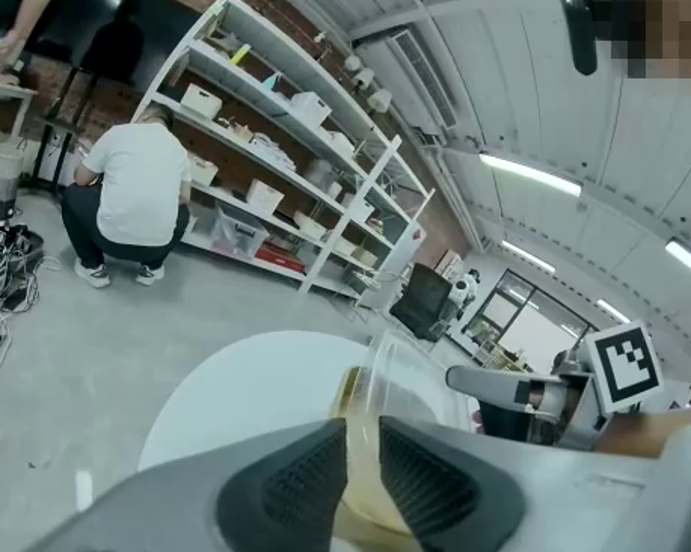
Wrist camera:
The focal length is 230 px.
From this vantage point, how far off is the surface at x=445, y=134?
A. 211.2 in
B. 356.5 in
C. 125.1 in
C.

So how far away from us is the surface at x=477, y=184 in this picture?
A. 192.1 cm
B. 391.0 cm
B.

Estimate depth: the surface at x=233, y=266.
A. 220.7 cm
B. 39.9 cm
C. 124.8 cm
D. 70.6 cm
A.

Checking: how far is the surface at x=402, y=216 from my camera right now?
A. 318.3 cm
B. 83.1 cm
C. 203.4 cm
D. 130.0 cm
A.

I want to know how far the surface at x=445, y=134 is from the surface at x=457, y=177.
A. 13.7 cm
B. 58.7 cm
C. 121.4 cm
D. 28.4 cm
C.

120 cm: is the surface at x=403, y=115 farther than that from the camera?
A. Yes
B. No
A.

